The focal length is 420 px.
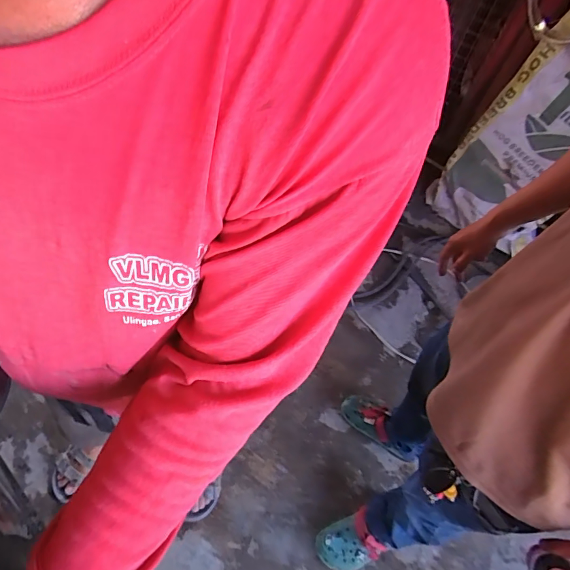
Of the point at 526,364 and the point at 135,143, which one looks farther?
the point at 526,364

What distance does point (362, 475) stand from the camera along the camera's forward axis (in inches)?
51.35

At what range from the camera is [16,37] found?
0.509 ft

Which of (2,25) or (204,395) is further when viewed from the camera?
(204,395)

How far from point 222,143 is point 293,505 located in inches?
49.75

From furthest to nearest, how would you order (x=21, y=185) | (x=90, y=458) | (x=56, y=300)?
(x=90, y=458) → (x=56, y=300) → (x=21, y=185)

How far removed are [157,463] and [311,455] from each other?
1.100m

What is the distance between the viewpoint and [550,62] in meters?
1.489

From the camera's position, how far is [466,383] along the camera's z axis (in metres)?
0.588

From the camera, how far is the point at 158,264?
24.5 cm

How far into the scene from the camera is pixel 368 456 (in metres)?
1.367

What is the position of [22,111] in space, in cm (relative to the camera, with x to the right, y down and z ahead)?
(-11.6, -7.7, 17.2)

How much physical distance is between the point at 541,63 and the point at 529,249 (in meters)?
1.355

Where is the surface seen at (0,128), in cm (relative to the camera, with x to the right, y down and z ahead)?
(-13.2, -7.3, 18.0)

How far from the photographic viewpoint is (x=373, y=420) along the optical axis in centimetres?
133.6

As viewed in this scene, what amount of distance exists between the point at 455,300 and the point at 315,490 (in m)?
0.955

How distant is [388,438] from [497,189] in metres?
1.062

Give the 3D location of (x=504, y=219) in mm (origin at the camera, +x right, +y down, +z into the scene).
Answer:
(366, -113, 724)

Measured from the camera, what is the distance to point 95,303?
0.273 m

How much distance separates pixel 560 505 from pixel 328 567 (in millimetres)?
800

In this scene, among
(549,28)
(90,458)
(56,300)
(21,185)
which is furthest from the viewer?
(549,28)

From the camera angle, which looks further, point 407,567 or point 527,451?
point 407,567

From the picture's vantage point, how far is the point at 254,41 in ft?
0.534
